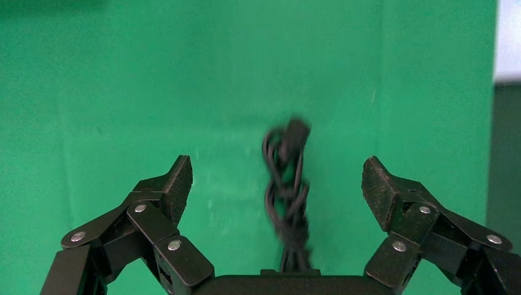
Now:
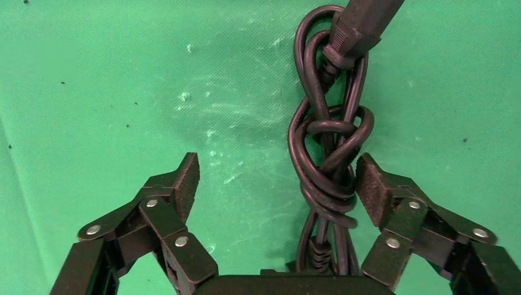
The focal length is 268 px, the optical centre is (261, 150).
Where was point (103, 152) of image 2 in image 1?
hidden
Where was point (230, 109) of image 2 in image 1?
[229, 190]
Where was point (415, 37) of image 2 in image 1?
[335, 146]
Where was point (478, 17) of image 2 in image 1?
[366, 135]
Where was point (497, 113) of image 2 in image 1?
hidden
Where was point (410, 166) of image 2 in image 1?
[345, 221]
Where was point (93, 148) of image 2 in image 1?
hidden
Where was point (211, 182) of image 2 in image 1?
[216, 238]
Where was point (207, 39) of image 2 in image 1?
[215, 149]
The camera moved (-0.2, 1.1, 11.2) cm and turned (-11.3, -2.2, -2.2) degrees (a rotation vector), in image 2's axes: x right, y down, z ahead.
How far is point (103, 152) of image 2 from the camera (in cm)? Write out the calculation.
In image 1: hidden, so can't triangulate
Estimated depth ≈ 19.7 cm
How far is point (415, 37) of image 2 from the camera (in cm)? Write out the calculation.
In image 1: (335, 146)
Lens distortion: small
With the camera's turn undone = (335, 146) rotated by (11.3, 2.2, 2.2) degrees = (349, 95)
Disparity in x = 349 - 415 = -66 px
Pixels from centre = 349 - 261 = 88 px
Depth = (focal length × move right - pixels from centre × move ahead) / disparity = (268 × (-0.2) - 88 × 11.2) / (-66) = (-53.6 - 985.6) / (-66) = -1039.2 / (-66) = 15.7 cm
